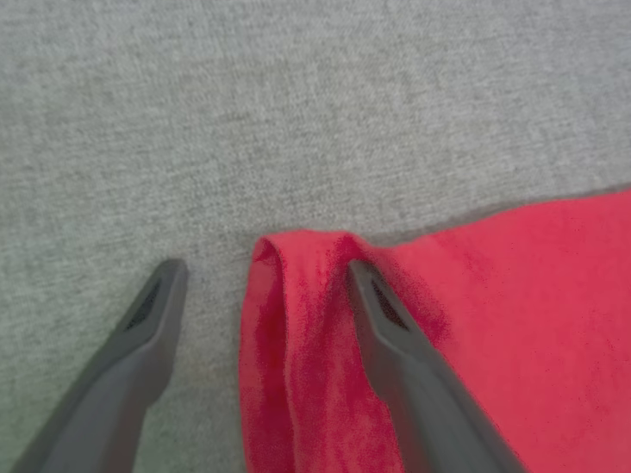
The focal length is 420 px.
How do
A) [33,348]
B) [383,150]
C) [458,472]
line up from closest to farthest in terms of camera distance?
[458,472]
[33,348]
[383,150]

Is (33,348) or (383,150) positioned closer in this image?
(33,348)

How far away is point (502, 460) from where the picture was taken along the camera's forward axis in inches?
2.40

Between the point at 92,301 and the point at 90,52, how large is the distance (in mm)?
59

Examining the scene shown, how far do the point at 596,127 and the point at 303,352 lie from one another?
11.0 centimetres

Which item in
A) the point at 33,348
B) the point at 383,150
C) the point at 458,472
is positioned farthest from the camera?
the point at 383,150

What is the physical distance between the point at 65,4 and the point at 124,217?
0.054 meters

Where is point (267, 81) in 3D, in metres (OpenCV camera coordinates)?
(-0.012, -0.039, 0.107)

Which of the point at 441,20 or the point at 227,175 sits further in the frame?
the point at 441,20

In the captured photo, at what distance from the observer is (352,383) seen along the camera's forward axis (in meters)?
0.104

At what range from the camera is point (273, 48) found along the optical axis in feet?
0.356

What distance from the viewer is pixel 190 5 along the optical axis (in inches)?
4.12

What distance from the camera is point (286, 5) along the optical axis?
111 millimetres

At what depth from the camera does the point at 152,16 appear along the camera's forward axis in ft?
0.333

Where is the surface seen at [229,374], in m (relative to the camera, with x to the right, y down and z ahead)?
(-0.020, 0.032, 0.098)

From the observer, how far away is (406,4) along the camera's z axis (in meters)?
0.120

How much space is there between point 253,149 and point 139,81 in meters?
0.032

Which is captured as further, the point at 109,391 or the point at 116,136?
the point at 116,136

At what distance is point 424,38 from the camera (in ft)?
0.395

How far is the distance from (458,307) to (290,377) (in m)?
0.047

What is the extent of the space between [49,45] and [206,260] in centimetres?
6.3

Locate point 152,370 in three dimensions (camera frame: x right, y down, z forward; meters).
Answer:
(-0.030, 0.025, 0.076)

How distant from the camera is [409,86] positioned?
11.7 cm
